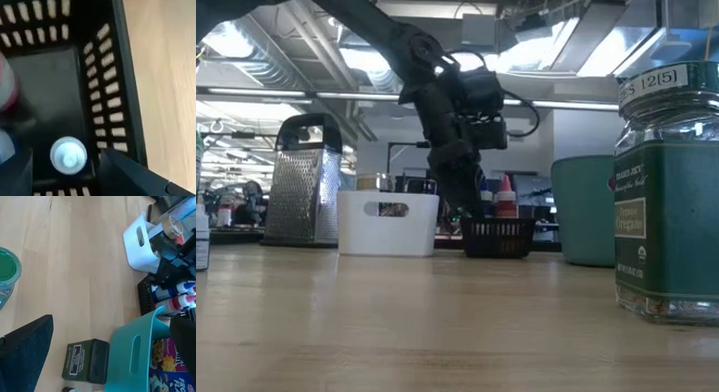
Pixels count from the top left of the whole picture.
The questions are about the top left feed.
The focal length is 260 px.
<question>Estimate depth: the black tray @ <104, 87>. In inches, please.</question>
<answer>Roughly 5.3 in from the viewpoint.</answer>
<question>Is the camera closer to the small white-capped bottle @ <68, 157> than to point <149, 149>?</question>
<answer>Yes</answer>
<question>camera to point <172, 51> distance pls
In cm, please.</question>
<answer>The camera is 17.8 cm from point <172, 51>.</answer>
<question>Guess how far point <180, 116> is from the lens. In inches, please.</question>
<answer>Estimated at 6.8 in.</answer>
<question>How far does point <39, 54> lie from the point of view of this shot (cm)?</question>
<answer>Approximately 16.2 cm.</answer>
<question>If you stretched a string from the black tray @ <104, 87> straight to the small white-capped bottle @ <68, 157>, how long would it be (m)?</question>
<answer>Roughly 0.040 m.</answer>
